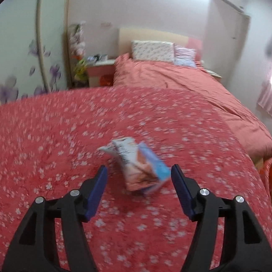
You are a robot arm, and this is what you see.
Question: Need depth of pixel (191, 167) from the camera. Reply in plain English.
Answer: About 201 millimetres.

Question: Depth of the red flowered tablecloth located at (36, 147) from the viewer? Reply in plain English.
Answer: Looks like 205 millimetres.

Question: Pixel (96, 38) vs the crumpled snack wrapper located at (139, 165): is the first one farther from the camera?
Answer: yes

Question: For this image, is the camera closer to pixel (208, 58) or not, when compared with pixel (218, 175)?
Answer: no

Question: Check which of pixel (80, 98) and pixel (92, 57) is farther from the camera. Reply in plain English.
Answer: Pixel (92, 57) is further.

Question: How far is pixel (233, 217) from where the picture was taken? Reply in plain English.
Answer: It's 47 millimetres away.

